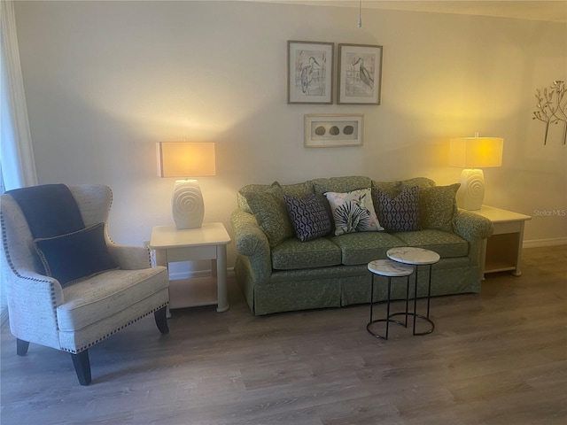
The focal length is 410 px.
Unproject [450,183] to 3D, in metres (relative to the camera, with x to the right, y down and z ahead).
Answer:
(1.77, -0.31, 4.33)

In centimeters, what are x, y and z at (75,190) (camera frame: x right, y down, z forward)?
(-142, -15, 280)

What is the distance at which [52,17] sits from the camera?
316 cm

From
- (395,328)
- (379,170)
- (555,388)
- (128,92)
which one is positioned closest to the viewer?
(555,388)

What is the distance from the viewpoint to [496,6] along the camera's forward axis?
3.77 metres

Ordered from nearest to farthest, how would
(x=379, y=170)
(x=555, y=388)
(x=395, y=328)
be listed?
1. (x=555, y=388)
2. (x=395, y=328)
3. (x=379, y=170)

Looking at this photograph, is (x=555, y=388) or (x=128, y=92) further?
(x=128, y=92)

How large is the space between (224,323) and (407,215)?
175 centimetres

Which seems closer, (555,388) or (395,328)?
(555,388)

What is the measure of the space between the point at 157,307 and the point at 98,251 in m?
0.53

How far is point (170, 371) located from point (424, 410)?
1389 mm

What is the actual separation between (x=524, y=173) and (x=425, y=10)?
2.09 meters

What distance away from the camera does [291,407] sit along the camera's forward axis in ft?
6.70

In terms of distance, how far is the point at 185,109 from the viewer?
3.51 meters

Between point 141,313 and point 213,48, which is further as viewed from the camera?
point 213,48

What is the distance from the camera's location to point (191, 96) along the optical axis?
351cm

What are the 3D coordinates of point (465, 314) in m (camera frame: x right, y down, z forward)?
(1.35, 0.76, 3.03)

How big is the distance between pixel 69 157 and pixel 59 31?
974 millimetres

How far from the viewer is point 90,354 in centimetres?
254

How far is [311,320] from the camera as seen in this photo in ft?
9.71

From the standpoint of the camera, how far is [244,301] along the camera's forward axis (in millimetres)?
3291

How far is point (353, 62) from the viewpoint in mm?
3799

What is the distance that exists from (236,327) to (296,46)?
2.45m
